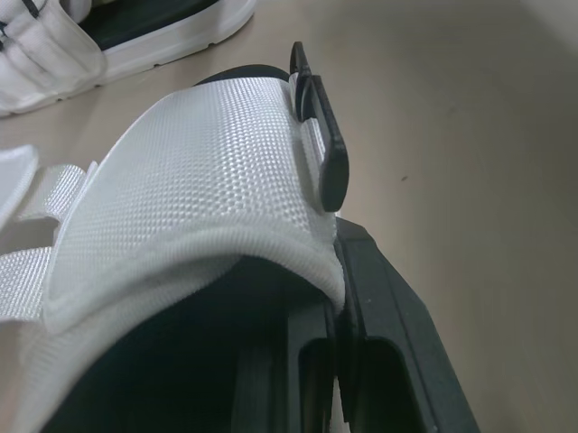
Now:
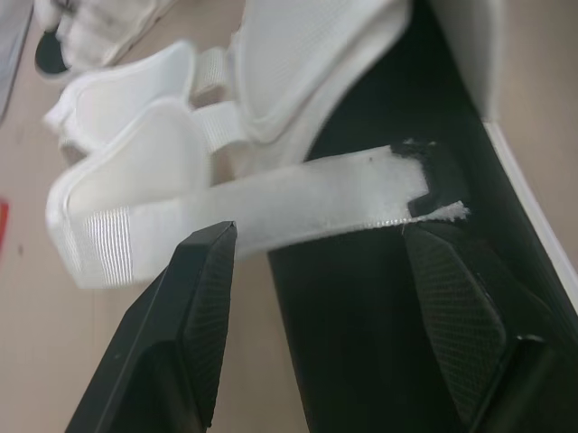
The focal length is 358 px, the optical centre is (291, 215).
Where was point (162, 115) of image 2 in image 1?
out of view
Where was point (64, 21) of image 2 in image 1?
out of view
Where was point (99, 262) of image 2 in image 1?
out of view
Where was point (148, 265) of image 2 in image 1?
out of view
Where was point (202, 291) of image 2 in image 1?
on the gripper
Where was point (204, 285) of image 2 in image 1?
on the gripper
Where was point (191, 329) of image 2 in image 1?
on the gripper
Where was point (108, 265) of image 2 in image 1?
out of view
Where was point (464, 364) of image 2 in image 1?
on the gripper
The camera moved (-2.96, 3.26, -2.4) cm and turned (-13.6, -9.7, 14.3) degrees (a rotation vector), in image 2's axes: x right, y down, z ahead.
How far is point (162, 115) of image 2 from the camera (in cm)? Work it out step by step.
Match in image 1: out of view, so can't triangulate
Estimated depth ~ 14.2 cm
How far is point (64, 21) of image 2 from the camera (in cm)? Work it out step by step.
Match in image 1: out of view, so can't triangulate
Estimated depth ~ 28.7 cm
